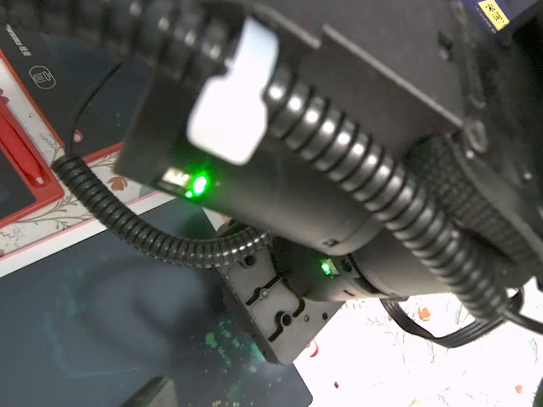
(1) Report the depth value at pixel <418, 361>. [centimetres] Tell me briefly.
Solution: The photo places pixel <418, 361> at a depth of 27.5 centimetres.
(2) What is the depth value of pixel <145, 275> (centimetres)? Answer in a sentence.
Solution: From the viewpoint of this photo, pixel <145, 275> is 26.5 centimetres away.
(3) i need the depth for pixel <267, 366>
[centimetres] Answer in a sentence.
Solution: From where the picture was taken, pixel <267, 366> is about 25.5 centimetres away.
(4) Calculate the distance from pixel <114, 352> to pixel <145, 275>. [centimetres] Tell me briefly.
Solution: From pixel <114, 352> to pixel <145, 275> it is 4.4 centimetres.
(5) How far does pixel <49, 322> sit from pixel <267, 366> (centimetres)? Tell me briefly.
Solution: The 3D distance between pixel <267, 366> and pixel <49, 322> comes to 12.8 centimetres.
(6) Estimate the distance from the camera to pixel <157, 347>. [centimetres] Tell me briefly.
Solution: The distance between the lens and pixel <157, 347> is 25.0 centimetres.
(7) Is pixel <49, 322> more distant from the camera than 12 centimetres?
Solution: yes
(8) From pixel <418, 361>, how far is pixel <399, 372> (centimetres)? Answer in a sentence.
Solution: Measured point to point, pixel <418, 361> and pixel <399, 372> are 1.9 centimetres apart.
